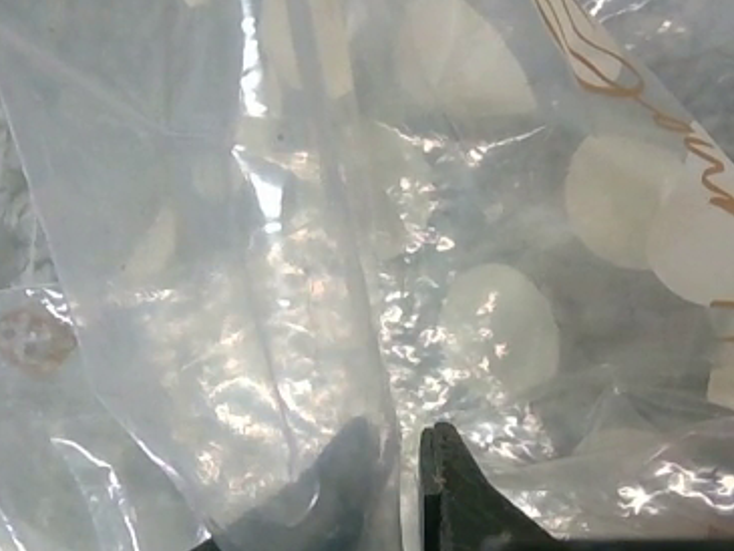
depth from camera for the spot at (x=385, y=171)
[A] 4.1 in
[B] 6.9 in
[B]
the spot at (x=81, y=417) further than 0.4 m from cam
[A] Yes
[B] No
[B]
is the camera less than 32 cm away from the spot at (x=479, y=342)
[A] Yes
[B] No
[A]
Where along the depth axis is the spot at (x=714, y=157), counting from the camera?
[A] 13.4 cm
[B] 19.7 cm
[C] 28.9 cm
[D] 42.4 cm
[A]
